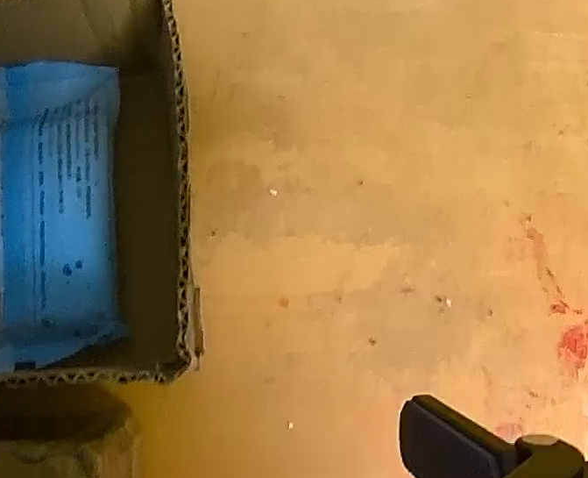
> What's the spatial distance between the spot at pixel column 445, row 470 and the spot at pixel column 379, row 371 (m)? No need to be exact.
approx. 0.15m
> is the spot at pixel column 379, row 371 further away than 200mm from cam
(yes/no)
yes
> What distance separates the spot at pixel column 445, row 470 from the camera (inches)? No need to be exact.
approx. 4in
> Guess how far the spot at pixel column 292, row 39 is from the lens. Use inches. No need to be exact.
approx. 11in
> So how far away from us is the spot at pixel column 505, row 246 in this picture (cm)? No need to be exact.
approx. 27cm
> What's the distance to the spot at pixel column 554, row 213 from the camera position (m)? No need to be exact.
approx. 0.28m
